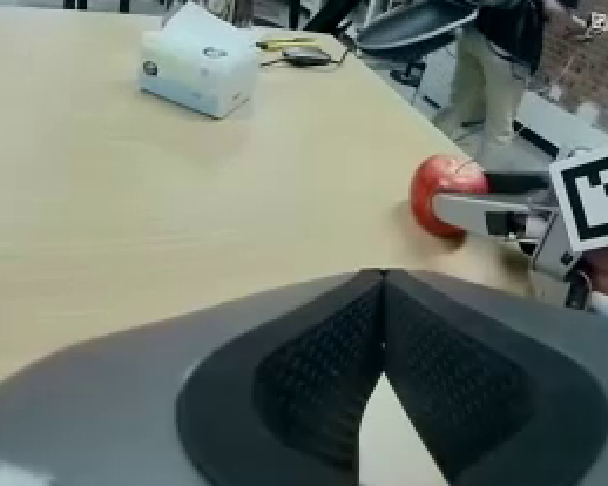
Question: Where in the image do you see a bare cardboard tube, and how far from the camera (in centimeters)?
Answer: The camera can't see the bare cardboard tube from here.

